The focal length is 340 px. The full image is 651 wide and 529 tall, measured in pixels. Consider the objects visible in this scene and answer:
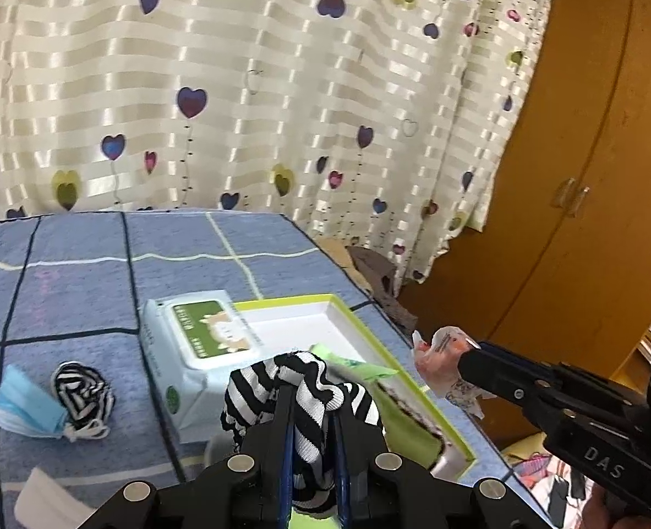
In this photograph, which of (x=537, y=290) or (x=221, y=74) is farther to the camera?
(x=537, y=290)

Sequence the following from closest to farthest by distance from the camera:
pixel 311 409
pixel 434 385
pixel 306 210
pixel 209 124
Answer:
pixel 311 409 < pixel 434 385 < pixel 209 124 < pixel 306 210

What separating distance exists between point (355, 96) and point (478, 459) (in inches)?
30.55

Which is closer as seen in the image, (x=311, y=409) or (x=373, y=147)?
(x=311, y=409)

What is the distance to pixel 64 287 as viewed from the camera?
0.332m

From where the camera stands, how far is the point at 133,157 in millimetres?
531

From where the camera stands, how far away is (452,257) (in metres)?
1.119

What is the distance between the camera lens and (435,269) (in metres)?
1.170

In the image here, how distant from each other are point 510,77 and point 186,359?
1.100 metres

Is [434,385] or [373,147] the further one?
[373,147]

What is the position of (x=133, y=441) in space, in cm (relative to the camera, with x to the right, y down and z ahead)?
(-15.8, 14.2, 21.8)

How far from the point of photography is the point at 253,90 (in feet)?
1.938

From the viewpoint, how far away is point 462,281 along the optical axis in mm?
1096

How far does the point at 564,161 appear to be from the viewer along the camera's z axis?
2.611 ft

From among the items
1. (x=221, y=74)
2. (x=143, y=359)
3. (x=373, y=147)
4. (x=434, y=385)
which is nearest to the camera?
(x=434, y=385)

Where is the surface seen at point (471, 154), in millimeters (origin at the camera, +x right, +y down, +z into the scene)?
(435, -341, 916)

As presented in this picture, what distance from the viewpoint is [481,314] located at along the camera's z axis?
1039 millimetres

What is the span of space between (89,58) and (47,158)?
189 mm

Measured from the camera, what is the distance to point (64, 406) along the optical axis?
7.98 inches

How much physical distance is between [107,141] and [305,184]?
0.453 m

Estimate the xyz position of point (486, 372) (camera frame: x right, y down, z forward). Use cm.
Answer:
(8.6, 5.4, 15.8)

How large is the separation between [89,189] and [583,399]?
0.699 meters

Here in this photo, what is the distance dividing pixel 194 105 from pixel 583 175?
1016 millimetres
